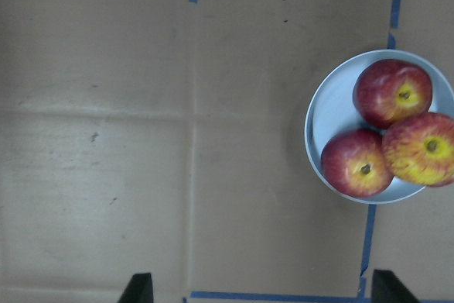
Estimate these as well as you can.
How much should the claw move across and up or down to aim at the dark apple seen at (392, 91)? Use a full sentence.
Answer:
The horizontal and vertical correction to target the dark apple seen at (392, 91) is 5.8 inches to the right and 3.8 inches up.
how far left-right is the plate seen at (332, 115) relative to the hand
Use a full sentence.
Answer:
The side offset from the fingertips to the plate works out to 4.1 inches to the right.
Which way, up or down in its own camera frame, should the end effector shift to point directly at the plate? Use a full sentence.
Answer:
Pointing the TCP at the plate means moving it in the image up.
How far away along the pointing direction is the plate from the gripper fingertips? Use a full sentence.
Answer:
Depth-wise, along the approach, the plate lies in front of the fingers by 11.0 inches.
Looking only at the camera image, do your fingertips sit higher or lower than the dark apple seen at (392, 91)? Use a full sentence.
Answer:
The fingertips are lower in the camera image.
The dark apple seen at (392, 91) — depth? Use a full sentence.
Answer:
The dark apple seen at (392, 91) lies at roughly 14.3 inches from the camera.
